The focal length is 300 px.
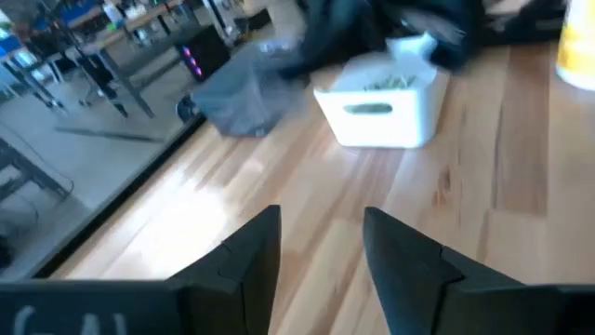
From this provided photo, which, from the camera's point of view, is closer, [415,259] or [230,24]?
[415,259]

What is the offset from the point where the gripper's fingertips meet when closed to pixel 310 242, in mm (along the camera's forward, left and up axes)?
(199, -1, -55)

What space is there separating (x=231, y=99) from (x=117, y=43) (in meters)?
3.369

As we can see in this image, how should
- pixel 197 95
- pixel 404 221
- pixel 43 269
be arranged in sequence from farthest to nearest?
pixel 197 95, pixel 43 269, pixel 404 221

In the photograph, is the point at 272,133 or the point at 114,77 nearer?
the point at 272,133

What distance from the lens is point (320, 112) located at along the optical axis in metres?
0.489

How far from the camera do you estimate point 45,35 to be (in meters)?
2.945

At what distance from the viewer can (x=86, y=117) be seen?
3857 mm

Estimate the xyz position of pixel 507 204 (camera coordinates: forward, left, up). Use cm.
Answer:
(26.4, -18.4, -3.0)

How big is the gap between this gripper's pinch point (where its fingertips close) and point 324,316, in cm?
17.2

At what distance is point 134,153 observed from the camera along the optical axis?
2725 millimetres

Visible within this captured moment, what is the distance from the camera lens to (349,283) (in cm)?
26.2

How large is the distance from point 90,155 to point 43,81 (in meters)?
1.294

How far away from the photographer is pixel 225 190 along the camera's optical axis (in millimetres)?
424

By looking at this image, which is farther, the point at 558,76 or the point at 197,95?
the point at 197,95

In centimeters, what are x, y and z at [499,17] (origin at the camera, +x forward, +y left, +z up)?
(45.4, -30.5, 23.3)

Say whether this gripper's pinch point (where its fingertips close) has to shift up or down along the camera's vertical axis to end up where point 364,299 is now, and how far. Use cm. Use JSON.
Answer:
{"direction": "down", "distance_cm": 8.7}

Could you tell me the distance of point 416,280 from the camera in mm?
69

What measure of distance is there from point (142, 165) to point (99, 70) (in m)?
3.483

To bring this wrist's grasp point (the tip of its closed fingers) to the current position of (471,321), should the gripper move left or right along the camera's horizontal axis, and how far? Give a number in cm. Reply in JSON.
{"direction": "right", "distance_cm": 2.0}

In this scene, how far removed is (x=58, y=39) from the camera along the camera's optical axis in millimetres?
2994

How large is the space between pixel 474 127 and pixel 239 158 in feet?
1.060

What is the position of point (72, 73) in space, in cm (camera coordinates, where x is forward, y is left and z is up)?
(359.6, 274.6, 117.2)

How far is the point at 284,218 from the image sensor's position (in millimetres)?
345

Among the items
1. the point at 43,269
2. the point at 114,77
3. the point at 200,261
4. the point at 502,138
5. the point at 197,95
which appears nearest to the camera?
the point at 200,261

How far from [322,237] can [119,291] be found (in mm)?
283

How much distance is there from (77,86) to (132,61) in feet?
3.849
